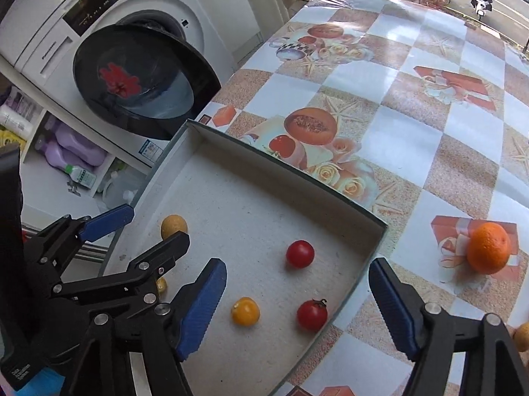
* **grip width for the red cherry tomato seen at <301, 253> (centimetres):** 2
* **line length the orange seen at <488, 251> to the red cherry tomato seen at <301, 253> (centimetres):** 14
